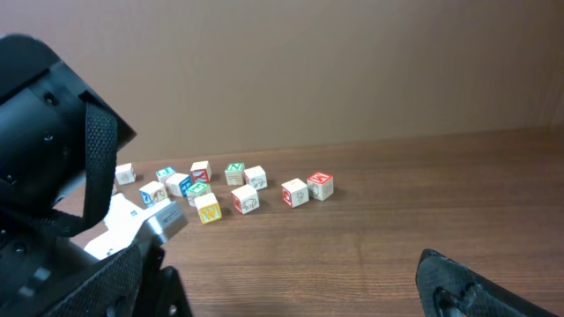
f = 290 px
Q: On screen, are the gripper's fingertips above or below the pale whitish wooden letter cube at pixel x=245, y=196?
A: below
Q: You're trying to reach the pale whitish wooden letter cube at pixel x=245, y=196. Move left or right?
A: left
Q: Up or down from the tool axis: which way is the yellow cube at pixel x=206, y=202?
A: down
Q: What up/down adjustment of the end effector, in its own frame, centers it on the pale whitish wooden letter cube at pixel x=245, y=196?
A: 15.9 centimetres down
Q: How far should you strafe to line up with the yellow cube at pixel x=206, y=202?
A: 10.9 centimetres to the left
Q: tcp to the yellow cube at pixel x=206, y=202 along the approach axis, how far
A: about 28.4 centimetres
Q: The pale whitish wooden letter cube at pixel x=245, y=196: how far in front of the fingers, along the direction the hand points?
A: about 29.2 centimetres
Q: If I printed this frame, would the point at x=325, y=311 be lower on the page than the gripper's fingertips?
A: yes
